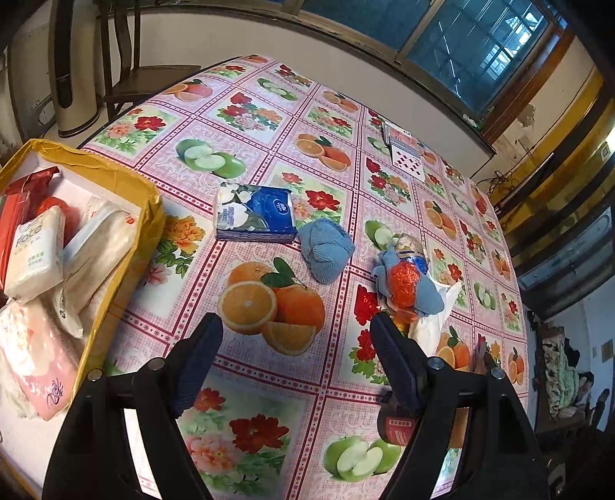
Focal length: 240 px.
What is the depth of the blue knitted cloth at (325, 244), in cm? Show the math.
Real size ≈ 4.9 cm
Endpoints: (313, 221), (340, 273)
Apparent size = √((340 − 313)² + (273 − 221)²) = 59 px
Depth = focal length × real size / apparent size = 240 × 4.9 / 59 = 19.9 cm
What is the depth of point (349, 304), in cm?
22.0
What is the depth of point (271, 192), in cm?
21.9
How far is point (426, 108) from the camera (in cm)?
93.5
